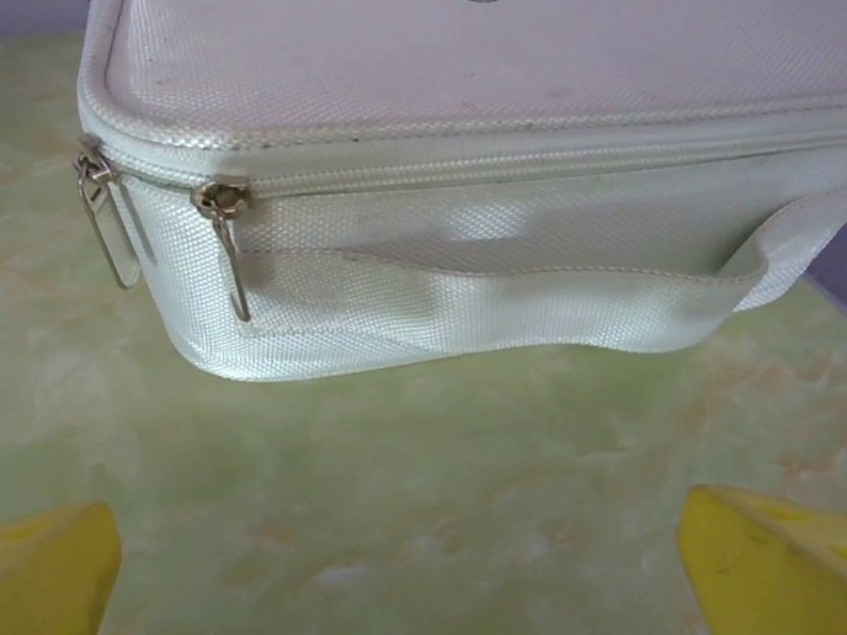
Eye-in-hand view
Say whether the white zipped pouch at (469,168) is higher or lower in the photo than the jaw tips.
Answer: Higher
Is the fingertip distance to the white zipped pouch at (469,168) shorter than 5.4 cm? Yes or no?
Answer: No
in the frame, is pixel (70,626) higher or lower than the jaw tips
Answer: Lower
